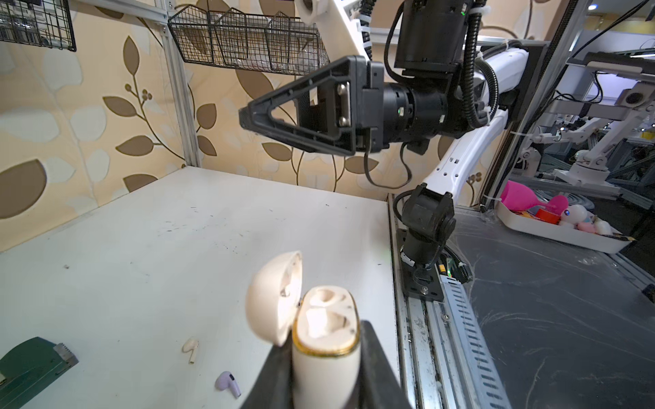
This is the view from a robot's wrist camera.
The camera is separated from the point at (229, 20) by 23.9 inches.
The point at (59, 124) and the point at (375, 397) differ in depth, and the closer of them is the point at (375, 397).
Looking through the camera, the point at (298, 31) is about 20.6 inches away.
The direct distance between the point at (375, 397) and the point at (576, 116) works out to 32.0 inches.
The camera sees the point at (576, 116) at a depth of 21.9 inches.
